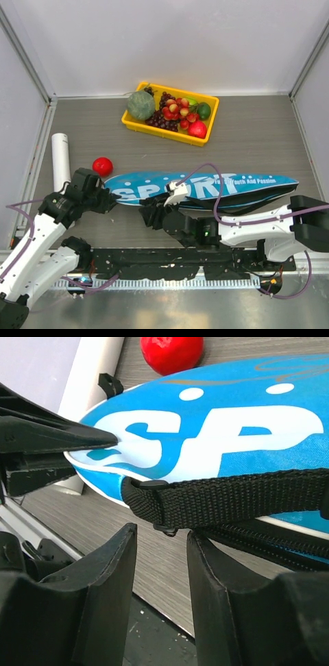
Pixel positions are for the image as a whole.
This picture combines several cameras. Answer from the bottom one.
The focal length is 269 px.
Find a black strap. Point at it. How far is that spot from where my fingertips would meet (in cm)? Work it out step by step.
Where the fingertips would meet: at (160, 533), depth ~ 14.9 cm
Black strap: at (239, 501), depth ~ 11.5 cm
Ahead = object depth - fingertip depth = 11.5 - 14.9 = -3.4 cm
Right of the fingertips ~ 3.5 cm
Down from the fingertips ~ -1.8 cm
Straight-line distance = sqrt(ahead**2 + right**2 + down**2) = sqrt((-3.4)**2 + 3.5**2 + (-1.8)**2) = 5.2 cm
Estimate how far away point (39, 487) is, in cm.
19.1
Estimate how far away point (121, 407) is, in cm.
23.6
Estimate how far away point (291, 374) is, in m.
0.205
